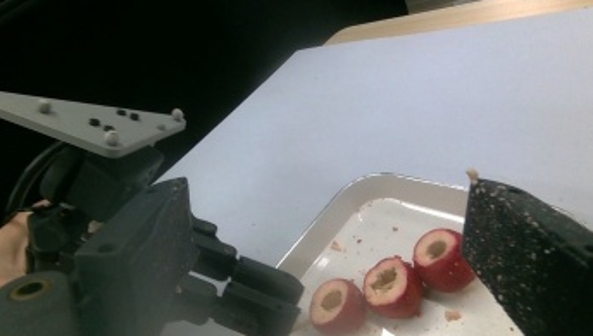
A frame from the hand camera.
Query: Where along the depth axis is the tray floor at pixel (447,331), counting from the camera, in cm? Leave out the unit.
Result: 17.2
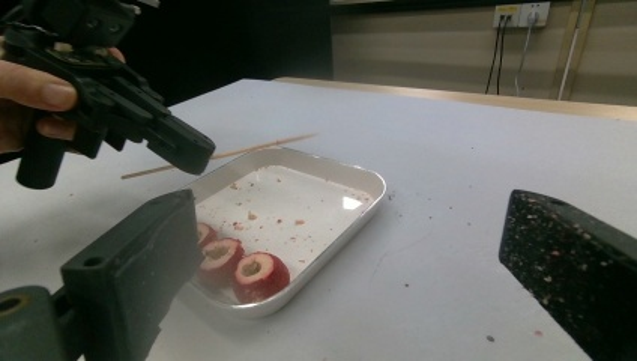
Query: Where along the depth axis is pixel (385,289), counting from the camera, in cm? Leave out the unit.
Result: 18.1
